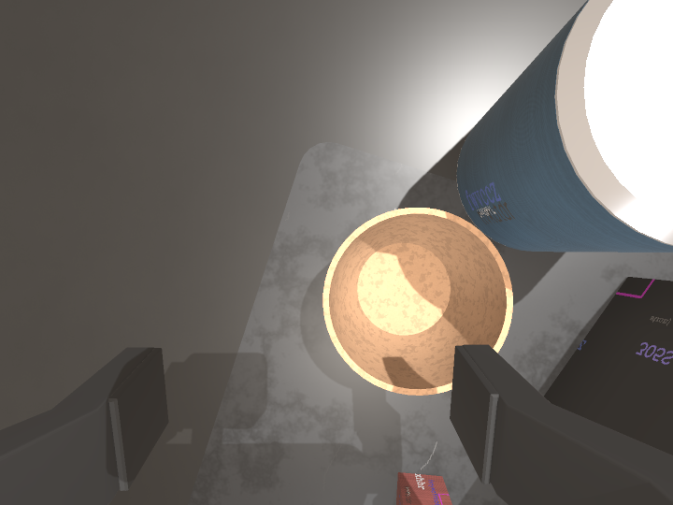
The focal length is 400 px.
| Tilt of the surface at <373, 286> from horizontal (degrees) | 0 degrees |
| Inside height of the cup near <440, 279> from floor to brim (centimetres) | 4.8 centimeters |
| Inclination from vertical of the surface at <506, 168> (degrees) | 0 degrees |
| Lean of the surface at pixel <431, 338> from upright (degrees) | 20 degrees |
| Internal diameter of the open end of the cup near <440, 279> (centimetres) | 6.5 centimeters |
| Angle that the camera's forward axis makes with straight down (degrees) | 4 degrees |
